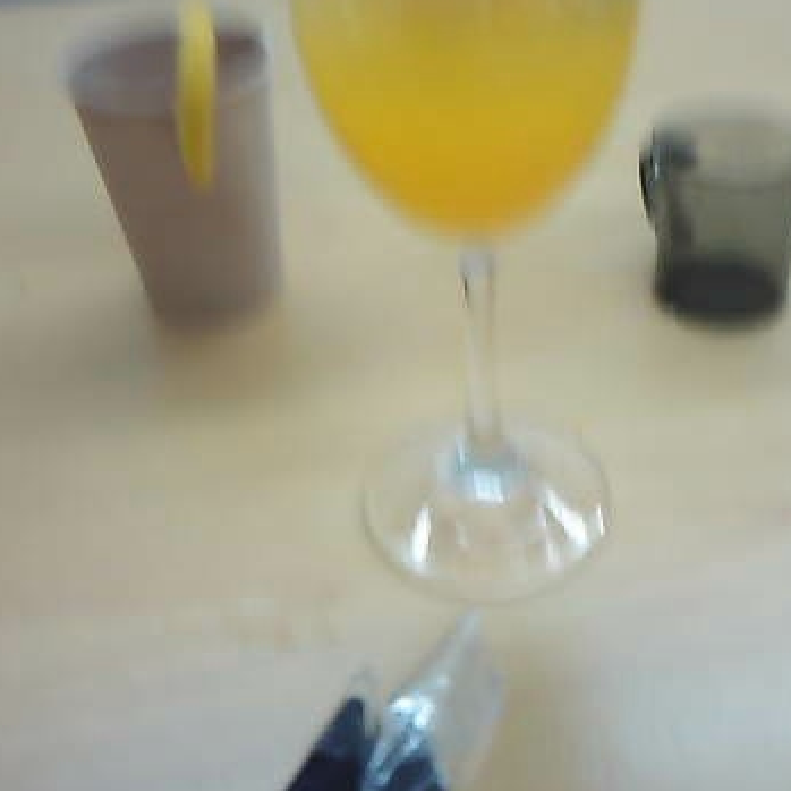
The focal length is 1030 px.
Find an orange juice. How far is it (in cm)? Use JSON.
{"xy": [463, 32], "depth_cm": 20.2}
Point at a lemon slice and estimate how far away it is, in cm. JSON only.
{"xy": [196, 21], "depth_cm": 30.6}
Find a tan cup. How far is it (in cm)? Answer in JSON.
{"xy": [207, 245], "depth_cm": 36.9}
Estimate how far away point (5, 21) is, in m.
0.672
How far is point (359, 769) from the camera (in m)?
0.086
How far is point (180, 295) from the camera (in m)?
0.384
